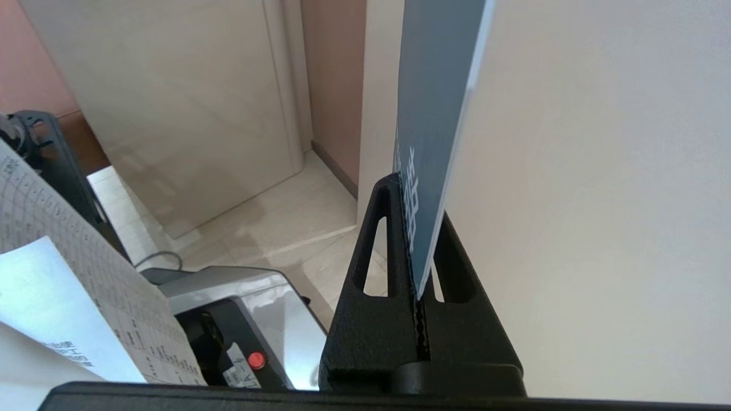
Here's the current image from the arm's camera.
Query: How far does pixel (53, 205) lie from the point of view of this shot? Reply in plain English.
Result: Estimated at 28.0 cm.
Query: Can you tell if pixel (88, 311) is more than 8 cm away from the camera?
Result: Yes.
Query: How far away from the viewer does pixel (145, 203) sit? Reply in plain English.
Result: The depth is 86.2 cm.
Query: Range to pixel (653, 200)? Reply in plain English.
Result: That's 33.5 cm.
